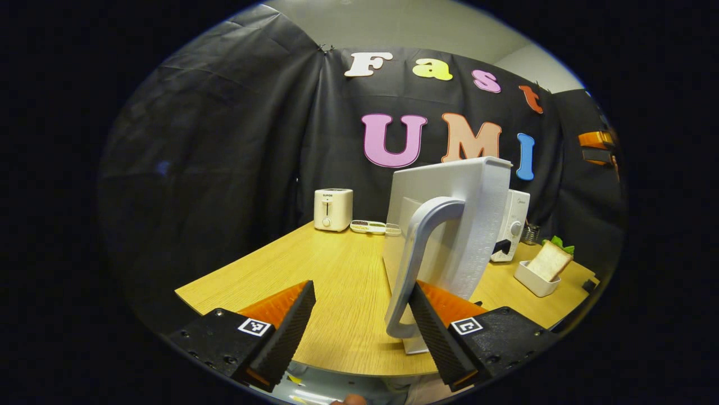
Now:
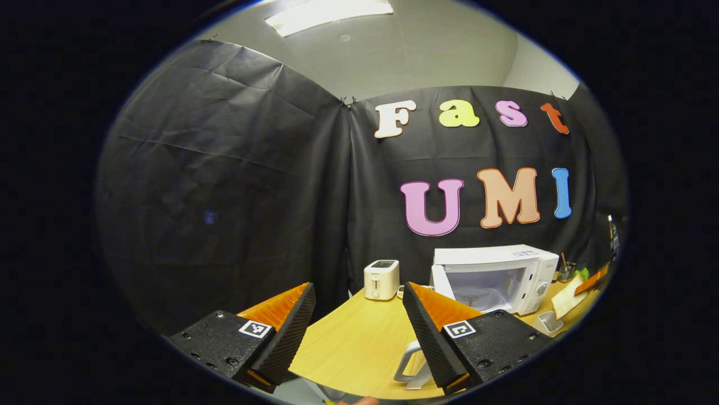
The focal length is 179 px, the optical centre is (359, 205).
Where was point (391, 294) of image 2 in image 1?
[343, 225]
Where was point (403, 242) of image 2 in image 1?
[359, 172]
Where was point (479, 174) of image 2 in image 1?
[444, 116]
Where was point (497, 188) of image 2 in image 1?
[461, 131]
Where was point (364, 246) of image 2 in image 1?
[316, 173]
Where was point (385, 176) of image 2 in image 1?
[348, 109]
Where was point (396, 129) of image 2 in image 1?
[368, 71]
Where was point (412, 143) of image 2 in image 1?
[380, 82]
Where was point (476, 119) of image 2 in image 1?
[449, 76]
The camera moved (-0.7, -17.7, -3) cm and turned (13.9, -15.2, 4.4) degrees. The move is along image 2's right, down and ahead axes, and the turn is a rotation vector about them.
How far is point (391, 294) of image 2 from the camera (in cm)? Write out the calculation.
Match in image 1: (343, 225)
Lens distortion: too large to triangulate
Depth ≈ 63.2 cm
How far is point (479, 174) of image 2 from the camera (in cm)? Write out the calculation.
Match in image 1: (444, 116)
Lens distortion: too large to triangulate
Depth ≈ 66.5 cm
